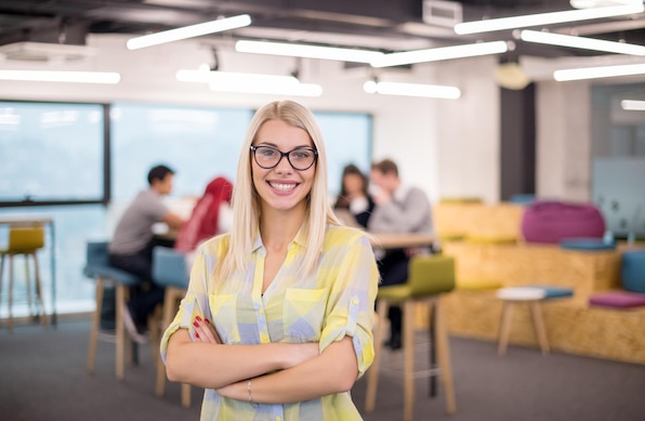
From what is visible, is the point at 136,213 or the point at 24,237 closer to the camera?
the point at 136,213

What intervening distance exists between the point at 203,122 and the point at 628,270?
535 centimetres

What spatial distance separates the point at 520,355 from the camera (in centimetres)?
701

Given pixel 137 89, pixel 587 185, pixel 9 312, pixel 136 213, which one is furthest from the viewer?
pixel 587 185

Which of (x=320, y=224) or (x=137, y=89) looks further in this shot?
(x=137, y=89)

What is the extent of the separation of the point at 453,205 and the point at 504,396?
440 cm

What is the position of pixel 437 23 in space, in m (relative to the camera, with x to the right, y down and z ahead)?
(1.15, -1.87, 8.82)

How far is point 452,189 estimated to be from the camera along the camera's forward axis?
12.0 metres

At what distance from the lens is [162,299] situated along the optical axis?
655 centimetres

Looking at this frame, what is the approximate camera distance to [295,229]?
1910 mm

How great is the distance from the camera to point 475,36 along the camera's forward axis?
9527 mm

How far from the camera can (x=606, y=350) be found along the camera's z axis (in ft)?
22.4

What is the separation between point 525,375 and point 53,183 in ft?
18.1

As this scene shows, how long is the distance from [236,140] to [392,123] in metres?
2.33

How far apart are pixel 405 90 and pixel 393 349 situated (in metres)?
3.49

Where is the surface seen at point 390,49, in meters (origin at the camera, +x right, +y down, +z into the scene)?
(0.81, -1.94, 10.60)

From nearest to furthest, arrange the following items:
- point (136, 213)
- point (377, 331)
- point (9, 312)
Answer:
1. point (377, 331)
2. point (136, 213)
3. point (9, 312)

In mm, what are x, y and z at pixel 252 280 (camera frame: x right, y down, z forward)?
(-147, 149, 1863)

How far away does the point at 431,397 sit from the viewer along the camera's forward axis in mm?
5733

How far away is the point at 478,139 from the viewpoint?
11841mm

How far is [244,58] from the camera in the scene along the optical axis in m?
10.6

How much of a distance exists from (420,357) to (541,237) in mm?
2041

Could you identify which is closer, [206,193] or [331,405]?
[331,405]
